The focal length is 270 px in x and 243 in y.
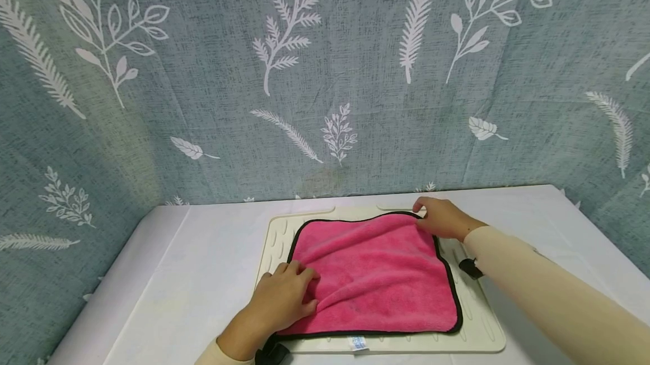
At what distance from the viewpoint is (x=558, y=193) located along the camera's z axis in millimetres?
612

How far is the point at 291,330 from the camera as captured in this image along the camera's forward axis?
0.426 meters

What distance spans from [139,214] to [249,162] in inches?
12.55

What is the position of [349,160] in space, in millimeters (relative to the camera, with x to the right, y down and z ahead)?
(54, -55, 613)

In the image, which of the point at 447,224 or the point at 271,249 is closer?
the point at 447,224

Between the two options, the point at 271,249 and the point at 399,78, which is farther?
the point at 271,249

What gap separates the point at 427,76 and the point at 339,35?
179 millimetres

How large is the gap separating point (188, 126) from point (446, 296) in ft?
1.958

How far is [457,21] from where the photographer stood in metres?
0.450

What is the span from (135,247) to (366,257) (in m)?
0.511

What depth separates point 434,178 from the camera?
64.1cm

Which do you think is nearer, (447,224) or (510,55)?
(447,224)

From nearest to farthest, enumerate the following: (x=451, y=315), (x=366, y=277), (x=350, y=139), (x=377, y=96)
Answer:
1. (x=451, y=315)
2. (x=366, y=277)
3. (x=377, y=96)
4. (x=350, y=139)

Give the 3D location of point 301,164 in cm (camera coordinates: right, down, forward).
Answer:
(-5.5, -4.5, 62.1)

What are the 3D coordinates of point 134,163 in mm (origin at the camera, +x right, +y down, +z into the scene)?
(-425, -47, 605)

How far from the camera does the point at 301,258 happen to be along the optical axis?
0.523 m

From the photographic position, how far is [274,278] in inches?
16.84

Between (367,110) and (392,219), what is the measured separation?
0.819ft

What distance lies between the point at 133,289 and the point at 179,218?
194 millimetres

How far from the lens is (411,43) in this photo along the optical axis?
47.1cm

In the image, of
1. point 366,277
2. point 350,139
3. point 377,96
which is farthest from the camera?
point 350,139

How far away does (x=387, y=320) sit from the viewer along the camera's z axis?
1.364 feet

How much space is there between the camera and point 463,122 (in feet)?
1.846
